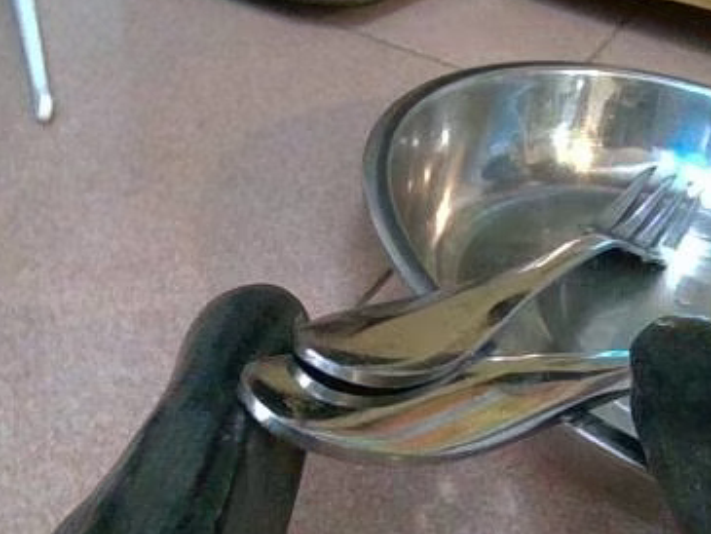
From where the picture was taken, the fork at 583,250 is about 19 centimeters away.
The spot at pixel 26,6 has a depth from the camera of 26 centimeters.
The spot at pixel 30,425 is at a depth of 14 centimeters.
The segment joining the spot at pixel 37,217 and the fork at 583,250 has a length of 13 centimeters.
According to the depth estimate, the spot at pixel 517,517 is 13 centimeters from the camera.
